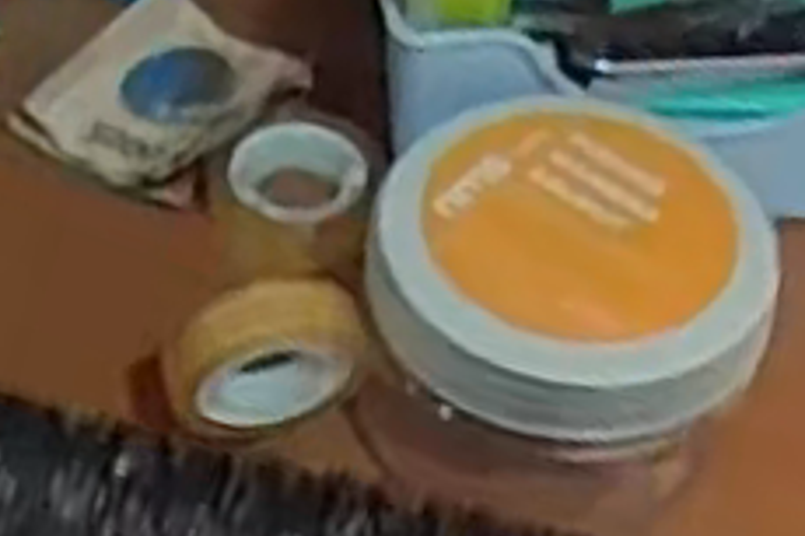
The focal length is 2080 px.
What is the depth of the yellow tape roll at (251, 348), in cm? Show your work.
Edges: (159, 357), (368, 357)
True span ≈ 4.8 cm
Span in pixels = 368 - 159 = 209 px
Distance = focal length × true span / span in pixels = 2080 × 4.8 / 209 = 47.8 cm
